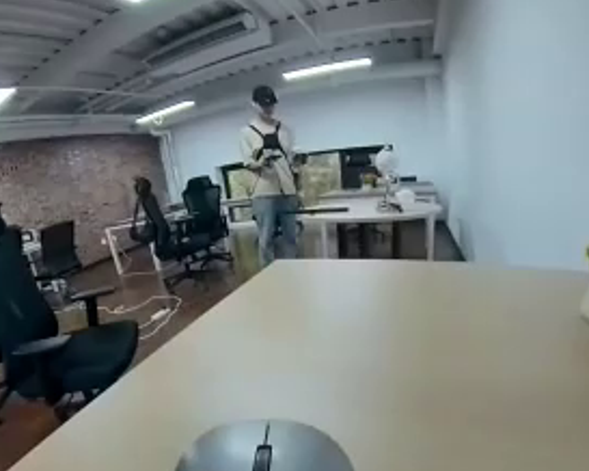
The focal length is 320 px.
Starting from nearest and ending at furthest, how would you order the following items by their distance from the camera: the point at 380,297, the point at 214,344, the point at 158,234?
1. the point at 214,344
2. the point at 380,297
3. the point at 158,234

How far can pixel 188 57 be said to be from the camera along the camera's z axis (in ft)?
14.762

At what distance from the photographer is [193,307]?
305.4 cm

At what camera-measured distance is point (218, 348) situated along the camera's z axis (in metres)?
0.551

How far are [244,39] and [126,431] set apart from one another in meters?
5.021

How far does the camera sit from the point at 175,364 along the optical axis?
0.504 metres

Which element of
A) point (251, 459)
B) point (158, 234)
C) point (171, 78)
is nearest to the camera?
point (251, 459)

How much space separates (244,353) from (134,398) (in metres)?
0.202

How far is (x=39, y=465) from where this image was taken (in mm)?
270

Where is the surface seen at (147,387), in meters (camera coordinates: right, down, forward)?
(-0.232, 0.230, 0.439)

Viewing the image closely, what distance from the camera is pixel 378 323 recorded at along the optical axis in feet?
2.019

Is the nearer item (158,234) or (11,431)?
(11,431)

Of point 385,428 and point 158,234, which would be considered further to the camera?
point 158,234

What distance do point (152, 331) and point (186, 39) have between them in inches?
156.41

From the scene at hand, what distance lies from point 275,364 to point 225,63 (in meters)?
5.682

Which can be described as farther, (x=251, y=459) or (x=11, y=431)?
(x=11, y=431)

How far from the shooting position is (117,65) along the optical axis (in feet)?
14.903

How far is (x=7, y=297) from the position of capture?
108.1 centimetres

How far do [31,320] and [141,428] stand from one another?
1.252 meters

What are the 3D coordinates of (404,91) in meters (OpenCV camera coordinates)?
(1.852, -2.482, 5.586)

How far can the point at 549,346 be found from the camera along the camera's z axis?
0.468m

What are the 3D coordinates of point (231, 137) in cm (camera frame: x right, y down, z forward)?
(-117.8, -193.5, 644.7)

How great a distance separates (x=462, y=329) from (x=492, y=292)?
230mm
